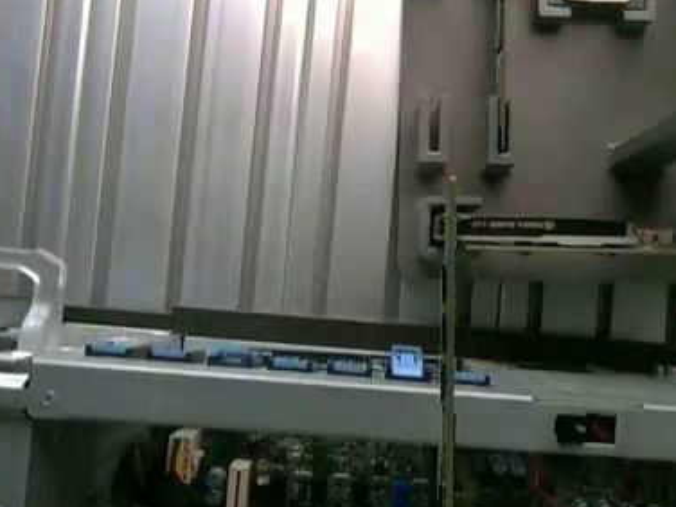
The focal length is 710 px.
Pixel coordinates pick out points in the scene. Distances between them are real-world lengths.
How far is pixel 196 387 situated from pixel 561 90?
10.54 inches

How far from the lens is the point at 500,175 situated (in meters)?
0.381

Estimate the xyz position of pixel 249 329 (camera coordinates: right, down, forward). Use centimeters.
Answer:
(-4.6, 4.0, 37.6)

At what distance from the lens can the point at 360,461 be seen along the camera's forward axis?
1.200ft

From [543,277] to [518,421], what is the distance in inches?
7.19

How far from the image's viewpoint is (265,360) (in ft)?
0.839

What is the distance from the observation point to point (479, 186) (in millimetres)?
380

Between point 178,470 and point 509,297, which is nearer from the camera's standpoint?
point 178,470

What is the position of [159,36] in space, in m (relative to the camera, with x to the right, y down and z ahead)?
(-0.097, -0.119, 0.405)

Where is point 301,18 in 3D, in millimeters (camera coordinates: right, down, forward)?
(-20, -130, 402)

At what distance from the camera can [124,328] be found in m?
0.383

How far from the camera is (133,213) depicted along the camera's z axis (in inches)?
15.68

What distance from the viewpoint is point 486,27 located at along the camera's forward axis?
1.276ft

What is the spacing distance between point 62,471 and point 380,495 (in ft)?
0.555

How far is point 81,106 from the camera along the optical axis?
404 mm

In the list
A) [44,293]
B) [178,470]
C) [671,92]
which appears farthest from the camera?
[671,92]

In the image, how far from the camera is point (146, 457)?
1.051ft

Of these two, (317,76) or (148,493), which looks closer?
(148,493)

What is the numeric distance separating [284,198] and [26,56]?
0.529 feet

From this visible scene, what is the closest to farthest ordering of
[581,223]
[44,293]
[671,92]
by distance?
[44,293], [581,223], [671,92]

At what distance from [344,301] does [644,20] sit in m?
0.225

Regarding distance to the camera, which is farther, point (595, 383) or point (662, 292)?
point (662, 292)

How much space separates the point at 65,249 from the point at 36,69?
0.328 ft
